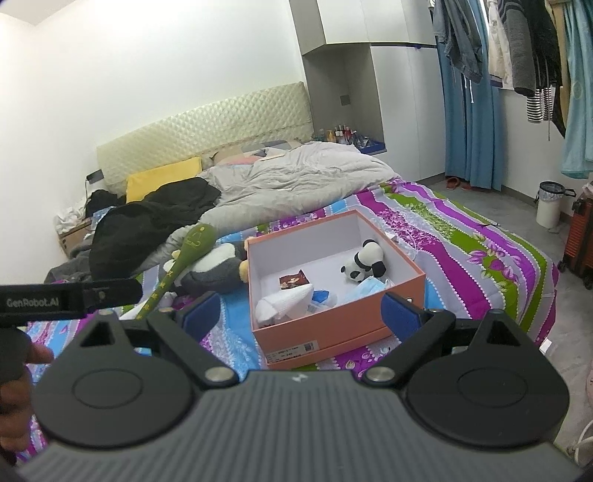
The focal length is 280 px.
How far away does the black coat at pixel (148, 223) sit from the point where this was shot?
Estimated at 87.8cm.
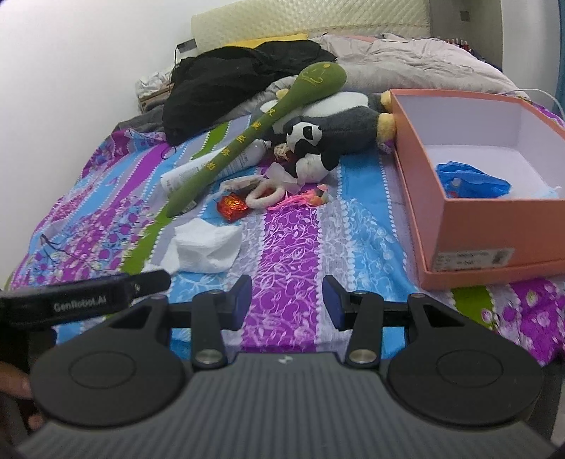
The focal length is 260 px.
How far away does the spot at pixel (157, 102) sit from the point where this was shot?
Estimated at 102.9cm.
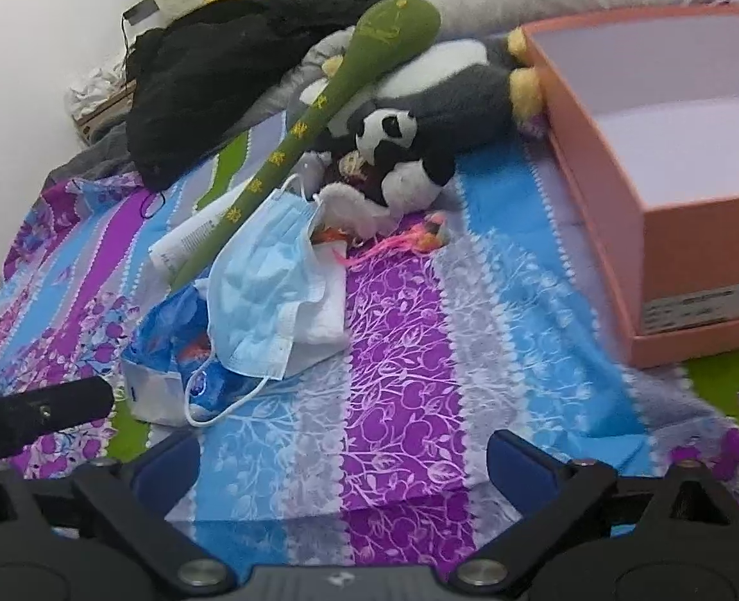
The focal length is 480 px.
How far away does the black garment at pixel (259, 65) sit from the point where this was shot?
Estimated at 67.5cm.
